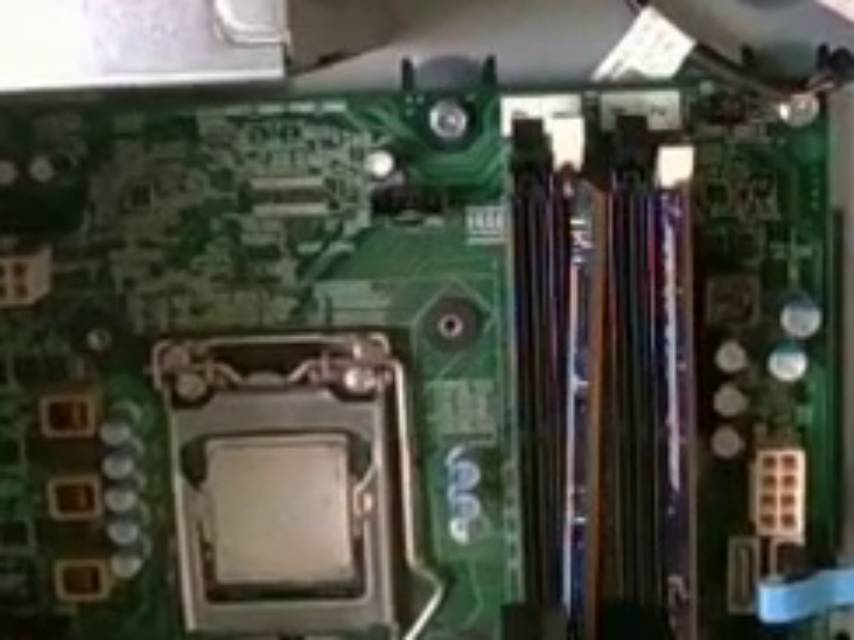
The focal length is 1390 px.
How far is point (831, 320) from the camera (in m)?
0.303
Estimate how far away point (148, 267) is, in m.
0.292
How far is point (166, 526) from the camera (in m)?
0.299
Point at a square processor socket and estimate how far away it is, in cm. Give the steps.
Pixel: (288, 424)
Edge pixels: (281, 336), (317, 635)
Apparent size = √((317 − 281)² + (635 − 336)²) = 301 px
Real size ≈ 6.6 cm
Distance from the camera = focal length × real size / apparent size = 1390 × 6.6 / 301 = 30.5 cm
